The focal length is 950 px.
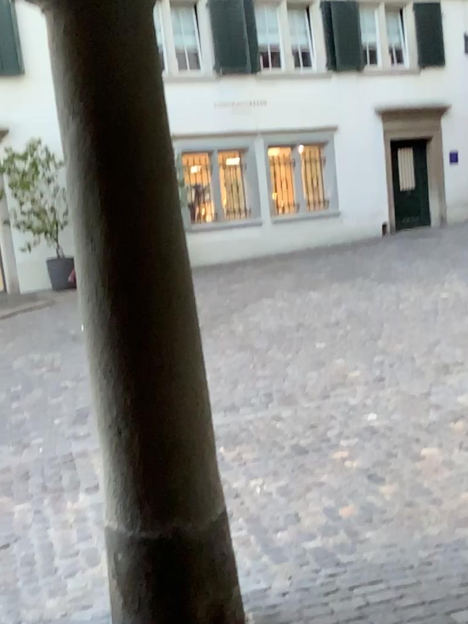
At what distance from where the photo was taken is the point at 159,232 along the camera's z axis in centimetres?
291

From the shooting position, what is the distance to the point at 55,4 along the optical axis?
9.37ft

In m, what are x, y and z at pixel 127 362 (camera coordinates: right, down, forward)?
(-0.33, 0.16, 2.93)

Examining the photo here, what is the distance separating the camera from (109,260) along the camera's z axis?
2.94 meters

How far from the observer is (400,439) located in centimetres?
489

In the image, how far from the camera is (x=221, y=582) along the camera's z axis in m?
3.07

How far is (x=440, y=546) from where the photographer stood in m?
3.57

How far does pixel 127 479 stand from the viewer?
2.98m

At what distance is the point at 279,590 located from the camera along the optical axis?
334 cm

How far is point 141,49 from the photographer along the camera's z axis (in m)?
2.89
